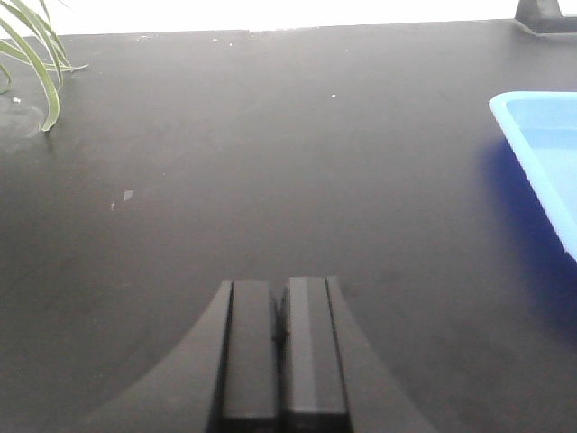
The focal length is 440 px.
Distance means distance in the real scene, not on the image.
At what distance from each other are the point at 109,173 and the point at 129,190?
39 mm

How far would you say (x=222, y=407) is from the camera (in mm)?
76

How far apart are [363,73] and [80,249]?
409 millimetres

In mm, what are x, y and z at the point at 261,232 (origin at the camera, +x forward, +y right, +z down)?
(337, -13, 27)

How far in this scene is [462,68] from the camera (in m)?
0.576

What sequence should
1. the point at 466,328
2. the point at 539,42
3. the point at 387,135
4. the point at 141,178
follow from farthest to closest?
the point at 539,42, the point at 387,135, the point at 141,178, the point at 466,328

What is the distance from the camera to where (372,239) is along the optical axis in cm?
32.5

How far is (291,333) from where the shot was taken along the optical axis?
0.092 meters

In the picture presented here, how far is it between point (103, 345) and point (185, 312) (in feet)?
0.162

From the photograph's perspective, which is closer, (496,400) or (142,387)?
(142,387)

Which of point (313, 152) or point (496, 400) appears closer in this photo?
point (496, 400)

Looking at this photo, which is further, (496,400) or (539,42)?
(539,42)

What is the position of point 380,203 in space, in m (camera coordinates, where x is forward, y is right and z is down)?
(0.358, 0.081, 0.005)

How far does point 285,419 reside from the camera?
75 mm

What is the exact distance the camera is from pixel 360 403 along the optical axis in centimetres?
7.1

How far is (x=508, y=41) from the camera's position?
651 mm

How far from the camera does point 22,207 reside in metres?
0.377

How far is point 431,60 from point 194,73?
32.0 cm

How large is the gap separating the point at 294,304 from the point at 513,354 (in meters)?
0.201

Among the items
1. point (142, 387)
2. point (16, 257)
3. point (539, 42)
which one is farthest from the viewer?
point (539, 42)

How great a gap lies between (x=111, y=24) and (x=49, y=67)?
0.201 m

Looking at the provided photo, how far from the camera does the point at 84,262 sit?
0.320 meters

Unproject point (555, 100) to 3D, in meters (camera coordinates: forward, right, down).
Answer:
(0.424, 0.261, -0.091)
